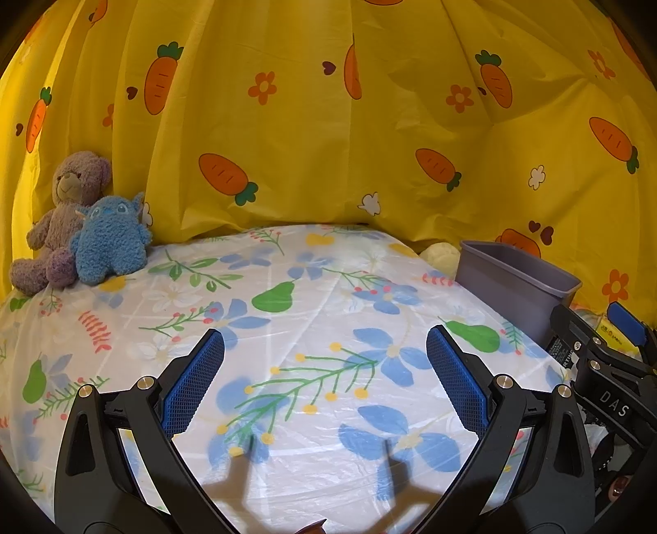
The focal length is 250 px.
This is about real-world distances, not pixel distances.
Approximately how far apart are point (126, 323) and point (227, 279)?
18.9 cm

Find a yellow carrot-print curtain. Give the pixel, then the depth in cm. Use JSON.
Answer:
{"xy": [328, 123], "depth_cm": 45.0}

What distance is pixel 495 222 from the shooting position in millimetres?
603

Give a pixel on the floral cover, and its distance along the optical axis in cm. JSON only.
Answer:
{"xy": [308, 328], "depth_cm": 30.0}

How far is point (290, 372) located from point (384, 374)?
0.097 metres

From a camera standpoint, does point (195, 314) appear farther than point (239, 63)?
No

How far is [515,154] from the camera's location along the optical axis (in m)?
0.502

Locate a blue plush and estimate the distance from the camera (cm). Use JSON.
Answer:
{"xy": [110, 238], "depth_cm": 35.3}

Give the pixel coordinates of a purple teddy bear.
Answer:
[66,217]

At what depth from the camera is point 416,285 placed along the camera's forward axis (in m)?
0.407

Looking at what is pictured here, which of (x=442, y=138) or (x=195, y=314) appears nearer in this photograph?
(x=195, y=314)

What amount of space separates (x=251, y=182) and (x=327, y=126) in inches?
8.94

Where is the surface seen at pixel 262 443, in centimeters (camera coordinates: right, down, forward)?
(-5.1, 14.6, 15.7)

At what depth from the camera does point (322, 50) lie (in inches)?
14.49

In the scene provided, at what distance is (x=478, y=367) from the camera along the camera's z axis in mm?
74

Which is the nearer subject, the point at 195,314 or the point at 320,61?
the point at 195,314

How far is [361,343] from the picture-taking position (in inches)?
11.11

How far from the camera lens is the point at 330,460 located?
0.150 meters

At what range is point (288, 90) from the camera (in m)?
0.432

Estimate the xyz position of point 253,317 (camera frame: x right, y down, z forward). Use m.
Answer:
(-0.094, 0.074, 0.316)

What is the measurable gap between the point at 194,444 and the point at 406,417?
0.609ft
